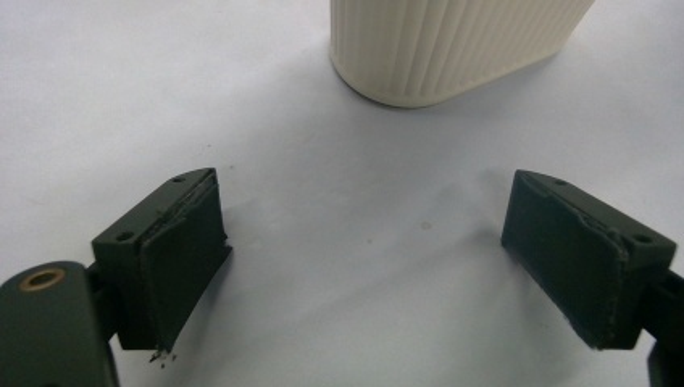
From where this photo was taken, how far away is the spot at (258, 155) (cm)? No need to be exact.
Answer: 12 cm or so.
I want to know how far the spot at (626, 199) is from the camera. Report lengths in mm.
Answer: Estimated at 112 mm.
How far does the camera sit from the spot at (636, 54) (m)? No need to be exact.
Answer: Somewhere near 0.14 m.
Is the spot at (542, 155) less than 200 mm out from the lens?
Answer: yes
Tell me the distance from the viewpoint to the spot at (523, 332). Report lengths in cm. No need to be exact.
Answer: It's 9 cm away.
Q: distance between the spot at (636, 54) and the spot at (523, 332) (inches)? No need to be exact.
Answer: It's about 5 in.
